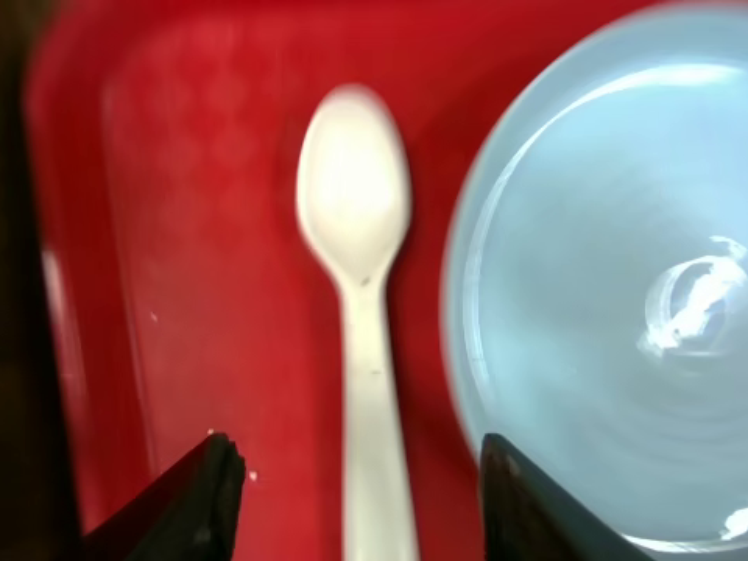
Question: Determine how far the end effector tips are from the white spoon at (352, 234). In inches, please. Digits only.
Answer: 3.3

